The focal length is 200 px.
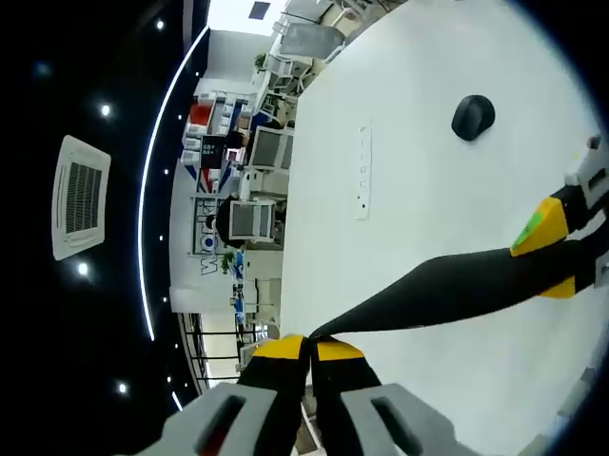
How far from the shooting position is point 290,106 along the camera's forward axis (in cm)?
358.4

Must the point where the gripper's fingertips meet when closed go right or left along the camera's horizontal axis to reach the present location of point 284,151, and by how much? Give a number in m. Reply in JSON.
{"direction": "left", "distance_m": 0.236}

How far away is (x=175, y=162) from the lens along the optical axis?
388.1 cm

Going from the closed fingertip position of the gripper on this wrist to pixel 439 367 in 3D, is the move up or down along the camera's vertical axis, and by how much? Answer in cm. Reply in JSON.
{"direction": "down", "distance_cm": 18.0}

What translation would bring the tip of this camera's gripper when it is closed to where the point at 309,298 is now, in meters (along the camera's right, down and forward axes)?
(0.008, 0.169, 0.620)

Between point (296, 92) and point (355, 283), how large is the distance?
3949mm

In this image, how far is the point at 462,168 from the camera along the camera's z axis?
9.62 inches

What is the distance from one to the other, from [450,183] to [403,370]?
0.381 metres

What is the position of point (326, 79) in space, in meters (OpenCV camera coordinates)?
(0.082, -0.710, 0.663)

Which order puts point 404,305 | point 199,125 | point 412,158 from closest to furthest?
point 404,305 < point 412,158 < point 199,125

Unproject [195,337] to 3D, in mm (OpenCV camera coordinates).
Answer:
(-2984, 2559, 4256)

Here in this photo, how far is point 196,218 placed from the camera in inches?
167.57

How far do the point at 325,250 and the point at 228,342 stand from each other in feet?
17.223

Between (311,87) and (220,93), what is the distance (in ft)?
16.031

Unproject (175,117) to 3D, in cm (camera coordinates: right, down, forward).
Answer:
(-317.4, -297.1, 331.6)

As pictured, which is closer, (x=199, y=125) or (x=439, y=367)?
(x=439, y=367)

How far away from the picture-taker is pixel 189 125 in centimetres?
357.6

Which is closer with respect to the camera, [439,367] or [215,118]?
[439,367]

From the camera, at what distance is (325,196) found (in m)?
0.659

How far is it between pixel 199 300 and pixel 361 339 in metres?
4.979

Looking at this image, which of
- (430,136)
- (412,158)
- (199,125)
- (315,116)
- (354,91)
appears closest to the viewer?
(430,136)

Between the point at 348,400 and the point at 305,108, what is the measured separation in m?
1.081

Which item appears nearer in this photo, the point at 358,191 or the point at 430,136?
the point at 430,136

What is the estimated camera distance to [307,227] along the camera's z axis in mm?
780

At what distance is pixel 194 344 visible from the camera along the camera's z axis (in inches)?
166.38

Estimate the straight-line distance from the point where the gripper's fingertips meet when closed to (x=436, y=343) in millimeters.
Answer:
309

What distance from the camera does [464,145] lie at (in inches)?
9.16
